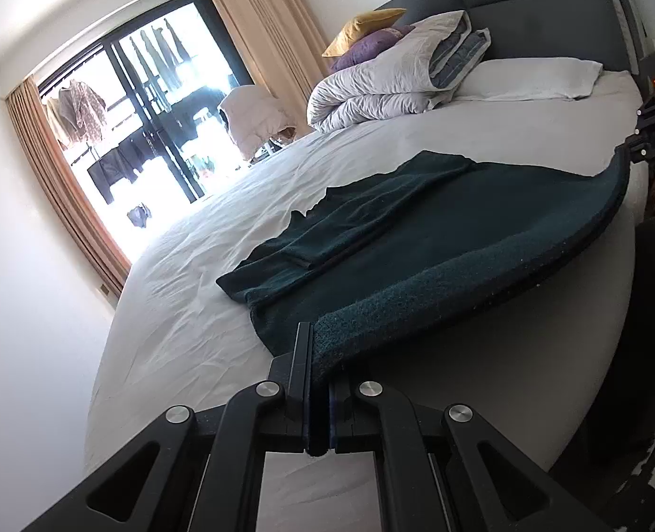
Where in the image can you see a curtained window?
(146,107)

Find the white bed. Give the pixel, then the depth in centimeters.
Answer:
(213,292), 53.3 centimeters

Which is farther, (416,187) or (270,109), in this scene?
(270,109)

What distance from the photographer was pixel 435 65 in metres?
0.982

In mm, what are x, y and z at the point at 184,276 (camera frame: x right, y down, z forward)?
(-352, 29, 666)

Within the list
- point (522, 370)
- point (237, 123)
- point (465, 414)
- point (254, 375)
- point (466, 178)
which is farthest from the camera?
point (237, 123)

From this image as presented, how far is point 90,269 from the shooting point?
178.2 centimetres

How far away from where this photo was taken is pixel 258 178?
1.269 metres

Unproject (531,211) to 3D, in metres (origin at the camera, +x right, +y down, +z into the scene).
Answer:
(0.282, -0.072, 0.330)

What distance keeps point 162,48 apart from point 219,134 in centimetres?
117.7

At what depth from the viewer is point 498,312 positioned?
260 millimetres

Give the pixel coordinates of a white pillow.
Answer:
[529,76]

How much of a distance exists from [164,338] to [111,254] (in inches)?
81.75

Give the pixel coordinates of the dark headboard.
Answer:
(539, 17)

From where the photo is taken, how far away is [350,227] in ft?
1.621

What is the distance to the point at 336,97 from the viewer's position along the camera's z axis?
1.379m

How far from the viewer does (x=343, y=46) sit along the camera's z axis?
1.309m

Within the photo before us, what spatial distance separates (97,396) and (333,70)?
1.731 m

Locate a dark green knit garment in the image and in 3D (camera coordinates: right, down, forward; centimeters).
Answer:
(421,230), at (13.7, -5.1, 41.3)

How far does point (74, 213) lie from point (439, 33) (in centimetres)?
267.2

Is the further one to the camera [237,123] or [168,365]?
[237,123]

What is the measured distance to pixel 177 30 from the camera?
1.919 meters

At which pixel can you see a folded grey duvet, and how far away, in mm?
[388, 79], 1076 mm
